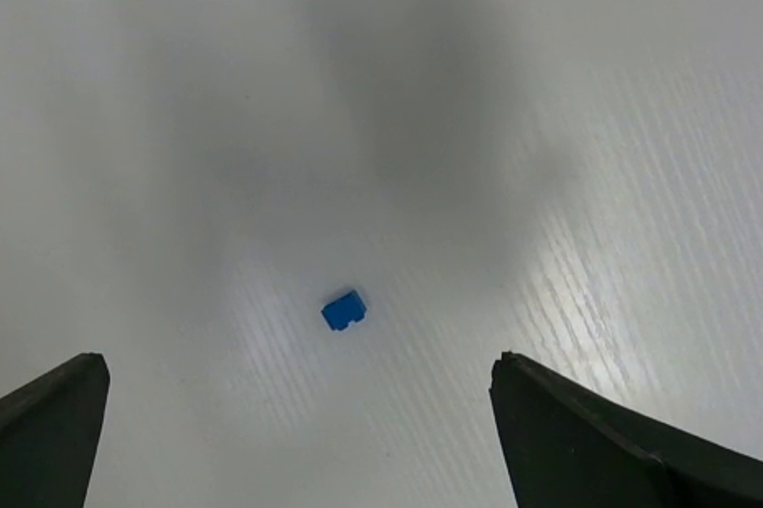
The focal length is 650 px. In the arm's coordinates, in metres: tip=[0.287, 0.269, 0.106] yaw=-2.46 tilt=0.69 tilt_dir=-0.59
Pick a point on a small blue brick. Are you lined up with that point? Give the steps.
Small blue brick: at (347, 309)
Going straight down, the gripper lands at: (369, 268)
Gap right in the image ≈ -0.007 m
Gap up in the image ≈ -0.017 m
Image right, in the arm's axes = (cos(yaw), sin(yaw)) = (cos(-2.46), sin(-2.46)) = (-0.777, -0.630)
Image up, in the arm's axes = (-sin(yaw), cos(yaw)) = (0.630, -0.777)
Move = gap right × image right + gap up × image up = -0.007 × (-0.777, -0.630) + (-0.017) × (0.630, -0.777) = (-0.005, 0.018) m
Goal = tip + move = (0.287, 0.269) + (-0.005, 0.018) = (0.282, 0.287) m
Length of the move = √((-0.005)² + 0.018²) = 0.019 m
Lined up (within 0.02 m)? 0.019 < 0.02, so yes
